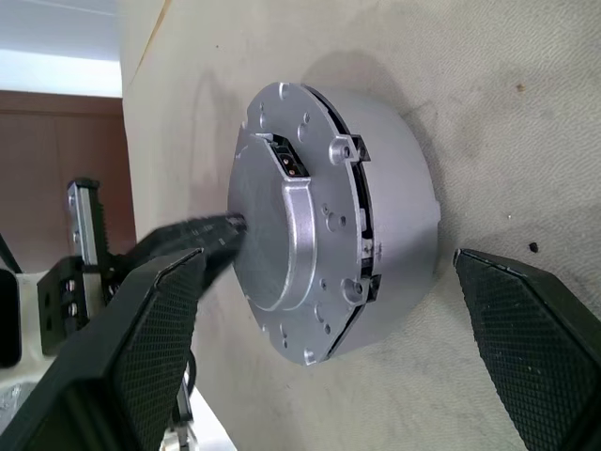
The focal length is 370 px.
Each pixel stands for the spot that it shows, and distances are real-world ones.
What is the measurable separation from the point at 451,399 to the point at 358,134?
82 mm

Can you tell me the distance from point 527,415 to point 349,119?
7.8 centimetres

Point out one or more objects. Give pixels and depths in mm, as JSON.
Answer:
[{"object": "motor housing", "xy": [394, 216], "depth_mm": 96}]

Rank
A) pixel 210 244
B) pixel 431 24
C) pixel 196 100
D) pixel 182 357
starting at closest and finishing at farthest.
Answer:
pixel 182 357 < pixel 431 24 < pixel 210 244 < pixel 196 100

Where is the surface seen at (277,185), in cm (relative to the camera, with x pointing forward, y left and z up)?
(11.2, 0.5, 1.2)

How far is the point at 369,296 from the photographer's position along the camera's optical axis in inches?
3.83

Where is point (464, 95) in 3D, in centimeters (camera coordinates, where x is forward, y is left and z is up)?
(9.6, -4.4, 3.4)

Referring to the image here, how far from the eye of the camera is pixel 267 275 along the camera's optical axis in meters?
0.127

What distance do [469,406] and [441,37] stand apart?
10.3cm

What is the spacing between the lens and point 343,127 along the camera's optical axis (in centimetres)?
9.9

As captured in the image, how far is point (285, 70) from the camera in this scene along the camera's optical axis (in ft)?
0.553

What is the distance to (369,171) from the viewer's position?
0.313ft

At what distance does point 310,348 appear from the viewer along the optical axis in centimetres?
11.7

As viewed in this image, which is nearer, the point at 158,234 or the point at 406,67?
the point at 406,67

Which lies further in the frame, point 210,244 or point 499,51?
point 210,244

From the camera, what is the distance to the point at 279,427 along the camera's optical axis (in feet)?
0.715

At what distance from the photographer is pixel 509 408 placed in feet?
0.251

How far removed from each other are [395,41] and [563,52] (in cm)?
4.9
